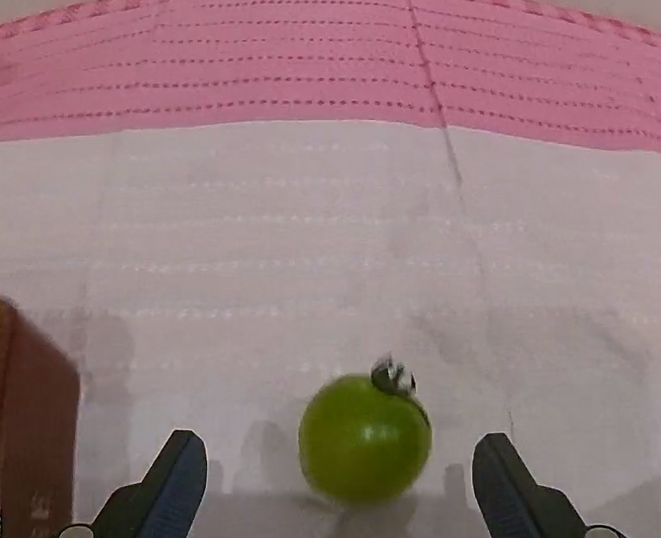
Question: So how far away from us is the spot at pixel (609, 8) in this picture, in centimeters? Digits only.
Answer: 29.3

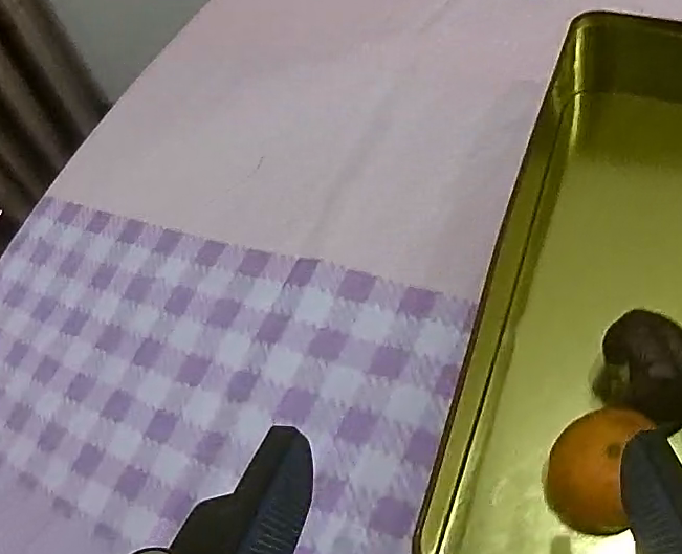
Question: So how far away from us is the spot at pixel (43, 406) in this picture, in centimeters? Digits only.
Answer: 26.4

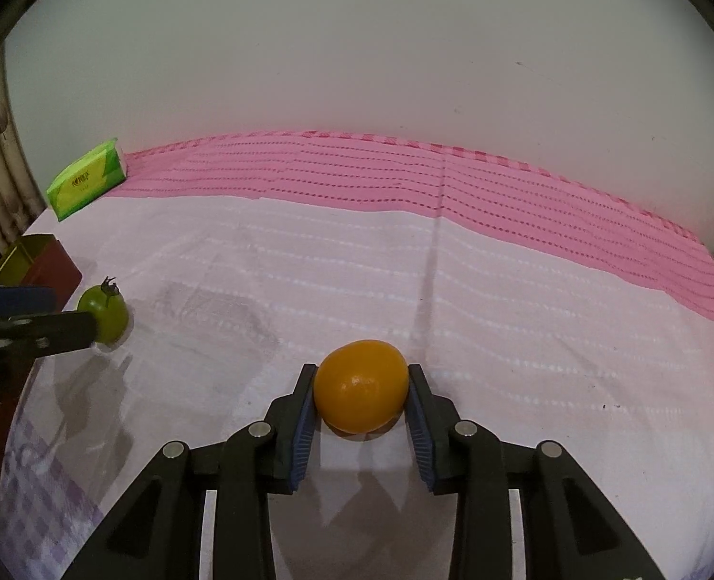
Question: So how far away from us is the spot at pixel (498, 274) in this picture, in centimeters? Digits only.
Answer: 16.6

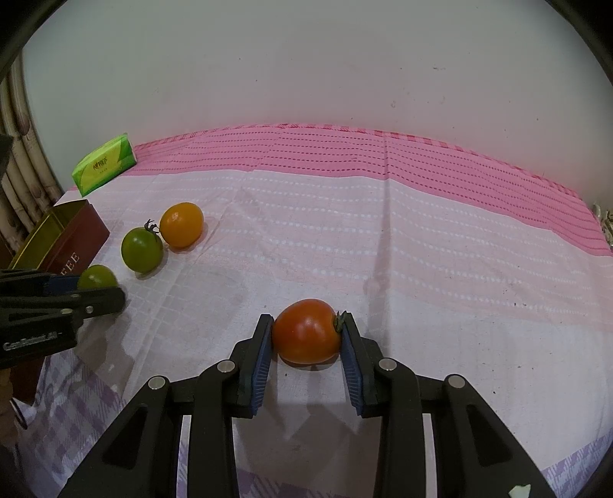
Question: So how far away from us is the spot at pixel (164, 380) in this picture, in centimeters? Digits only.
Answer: 6.5

